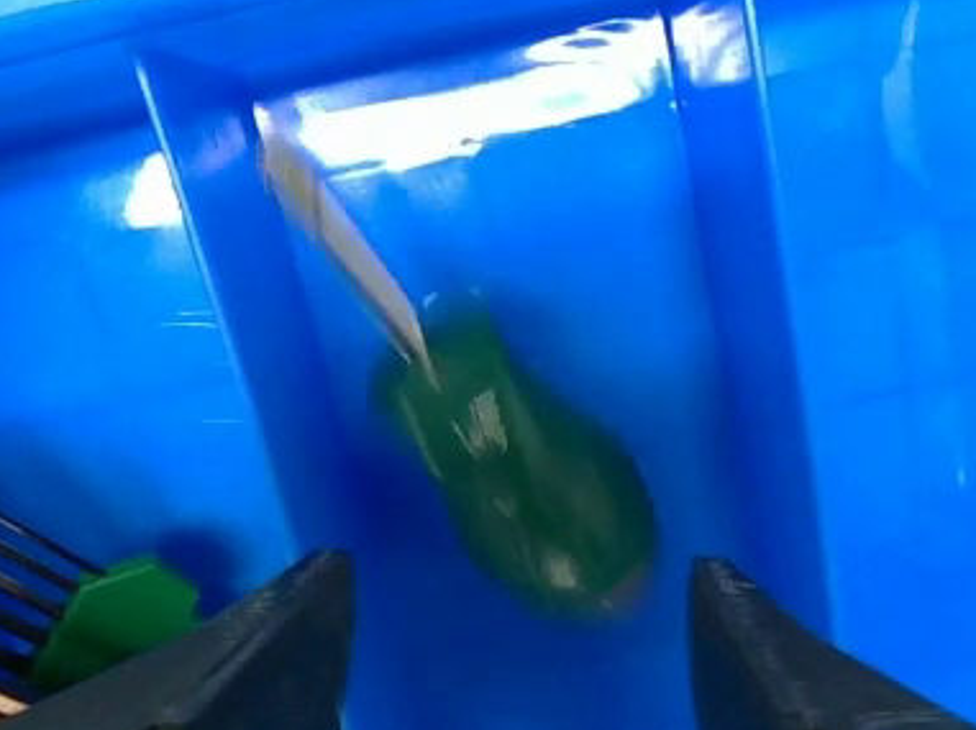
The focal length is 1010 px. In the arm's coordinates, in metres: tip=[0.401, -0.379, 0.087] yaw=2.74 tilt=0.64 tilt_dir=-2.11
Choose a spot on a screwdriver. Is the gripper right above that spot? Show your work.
Screwdriver: pixel (552, 508)
Going straight down, the gripper lands at: (505, 511)
Error right in the picture ≈ 0.009 m
Error up in the picture ≈ 0.000 m
Picture right, in the arm's axes = (cos(yaw), sin(yaw)) = (cos(2.74), sin(2.74)) = (-0.920, 0.391)
Picture up, in the arm's axes = (-sin(yaw), cos(yaw)) = (-0.391, -0.920)
Move = error right × picture right + error up × picture up = 0.009 × (-0.920, 0.391) + 0.000 × (-0.391, -0.920) = (-0.008, 0.004) m
Goal = tip + move = (0.401, -0.379) + (-0.008, 0.004) = (0.393, -0.375) m
Distance to move = √((-0.008)² + 0.004²) = 0.009 m
Lined up (within 0.02 m)? 0.009 < 0.02, so yes
